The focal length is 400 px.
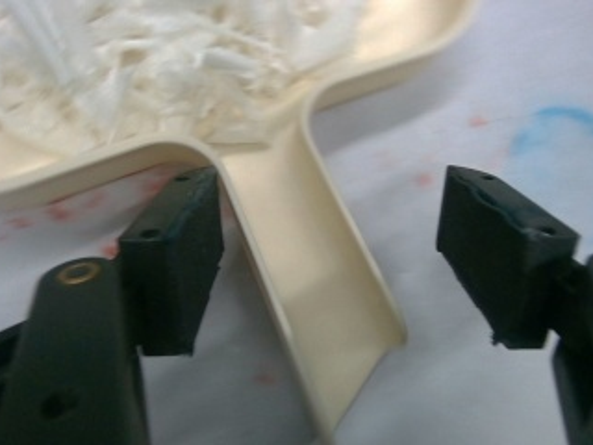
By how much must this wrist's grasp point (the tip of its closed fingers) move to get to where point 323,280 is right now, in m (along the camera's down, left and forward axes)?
(0.021, 0.001, 0.005)

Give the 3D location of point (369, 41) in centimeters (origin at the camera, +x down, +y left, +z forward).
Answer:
(-5.9, -2.4, 13.1)

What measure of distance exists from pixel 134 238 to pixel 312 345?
60 millimetres

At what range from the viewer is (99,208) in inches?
4.27

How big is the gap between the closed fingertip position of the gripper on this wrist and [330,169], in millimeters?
20

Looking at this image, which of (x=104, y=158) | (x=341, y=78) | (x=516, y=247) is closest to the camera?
(x=516, y=247)

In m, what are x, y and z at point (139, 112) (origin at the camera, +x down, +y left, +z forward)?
(-0.031, 0.044, 0.115)

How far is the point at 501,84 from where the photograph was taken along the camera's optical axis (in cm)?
13.9

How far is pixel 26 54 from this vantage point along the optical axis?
116mm

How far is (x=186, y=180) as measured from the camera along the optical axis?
0.092 m

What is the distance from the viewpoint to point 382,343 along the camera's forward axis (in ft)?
0.366

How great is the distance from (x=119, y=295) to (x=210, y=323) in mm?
49

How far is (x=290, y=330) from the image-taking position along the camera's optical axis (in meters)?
0.104

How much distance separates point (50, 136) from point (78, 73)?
22 millimetres

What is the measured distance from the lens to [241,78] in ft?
0.383

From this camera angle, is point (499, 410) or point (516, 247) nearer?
point (516, 247)

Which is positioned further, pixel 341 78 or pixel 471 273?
pixel 341 78

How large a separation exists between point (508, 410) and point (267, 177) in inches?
3.78

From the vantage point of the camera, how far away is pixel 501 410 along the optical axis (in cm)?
11.1

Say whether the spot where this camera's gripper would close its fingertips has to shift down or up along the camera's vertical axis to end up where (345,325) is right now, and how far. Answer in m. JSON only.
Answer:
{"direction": "down", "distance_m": 0.033}

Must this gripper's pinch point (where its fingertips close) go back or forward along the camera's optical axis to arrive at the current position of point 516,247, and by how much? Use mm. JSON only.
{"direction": "back", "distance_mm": 36}

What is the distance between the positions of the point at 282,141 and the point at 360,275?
0.046 metres

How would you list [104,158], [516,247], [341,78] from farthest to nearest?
[341,78] → [104,158] → [516,247]

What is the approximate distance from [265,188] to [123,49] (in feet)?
0.193

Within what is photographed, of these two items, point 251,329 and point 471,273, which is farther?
point 251,329

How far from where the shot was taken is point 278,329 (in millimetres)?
106

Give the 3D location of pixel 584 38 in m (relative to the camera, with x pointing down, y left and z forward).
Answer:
(-0.070, -0.110, 0.148)
